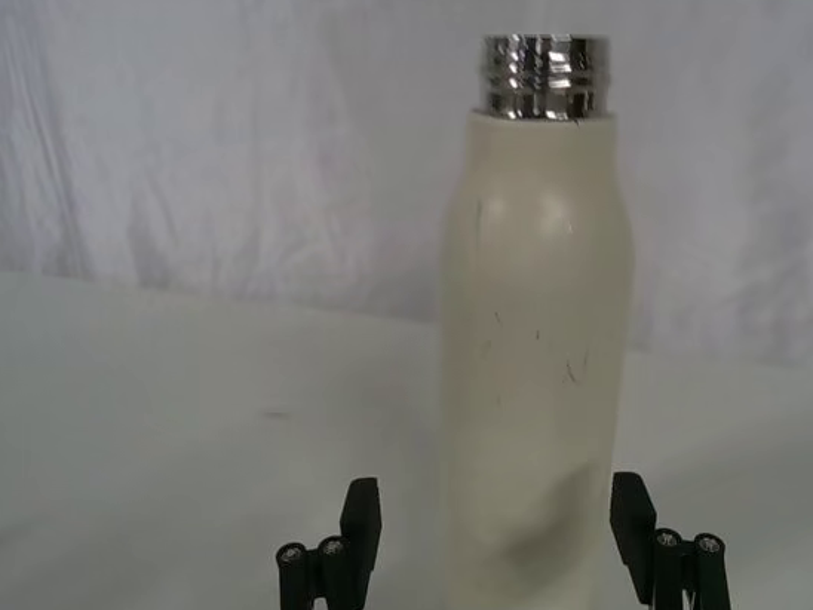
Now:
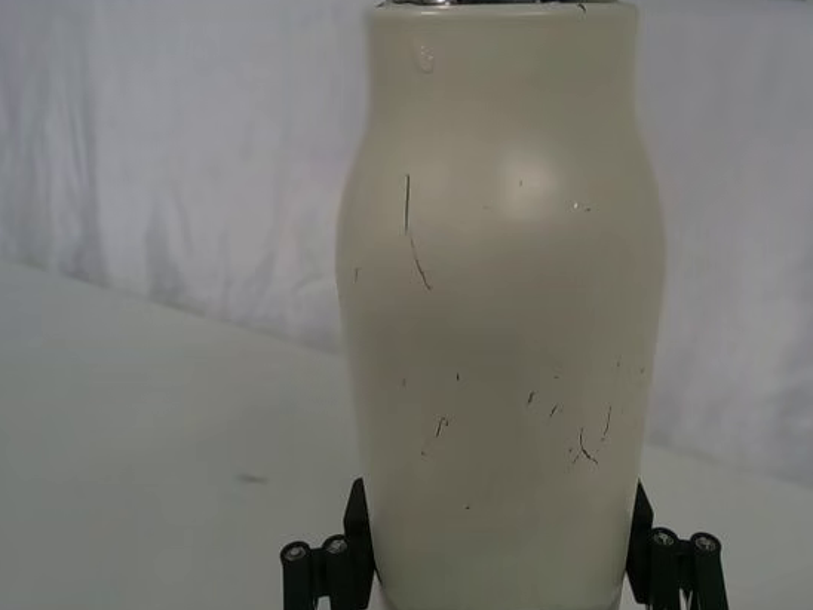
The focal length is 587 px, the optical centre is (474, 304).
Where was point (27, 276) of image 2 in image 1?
[14, 281]
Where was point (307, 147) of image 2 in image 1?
[279, 120]
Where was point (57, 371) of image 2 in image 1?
[69, 355]
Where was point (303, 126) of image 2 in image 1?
[272, 101]
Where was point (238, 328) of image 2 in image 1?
[233, 301]
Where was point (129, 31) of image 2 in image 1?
[87, 27]
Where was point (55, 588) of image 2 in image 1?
[122, 515]
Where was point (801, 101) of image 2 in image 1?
[727, 22]
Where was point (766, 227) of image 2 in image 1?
[709, 141]
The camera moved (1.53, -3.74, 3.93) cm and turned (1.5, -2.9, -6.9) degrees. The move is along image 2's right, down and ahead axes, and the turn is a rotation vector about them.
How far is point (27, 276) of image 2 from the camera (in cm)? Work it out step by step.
In image 1: (14, 281)
Lens distortion: small
Without the rotation = (14, 281) rotated by (-1.5, 2.9, 6.9) degrees = (66, 246)
Shift in x = 66 - 27 = 39 px
Pixels from centre = 66 - 474 = -408 px
Depth = (focal length · move right - pixels from centre · move ahead) / shift = (587 · 1.53 - (-408) · 3.93) / 39 = (898.11 - (-1603.44)) / 39 = 2501.55 / 39 = 64.1 cm
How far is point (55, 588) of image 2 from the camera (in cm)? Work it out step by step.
In image 1: (122, 515)
Lens distortion: small
Without the rotation = (122, 515) rotated by (-1.5, 2.9, 6.9) degrees = (135, 485)
Shift in y = 485 - 588 = -103 px
Pixels from centre = 485 - 304 = 181 px
Depth = (focal length · move down - pixels from centre · move ahead) / shift = (587 · (-3.74) - 181 · 3.93) / (-103) = (-2195.38 - 711.33) / (-103) = -2906.71 / (-103) = 28.2 cm
